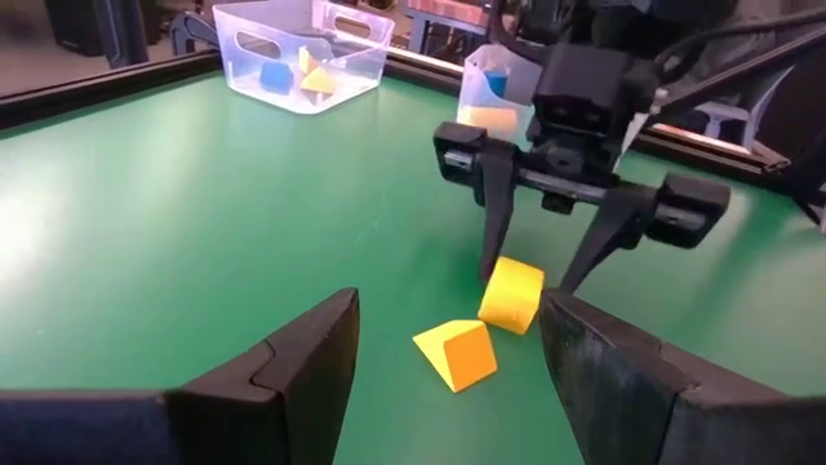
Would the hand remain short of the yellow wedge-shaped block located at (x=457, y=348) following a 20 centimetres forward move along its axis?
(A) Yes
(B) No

B

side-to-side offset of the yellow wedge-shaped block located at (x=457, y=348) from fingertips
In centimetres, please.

1.1 centimetres right.

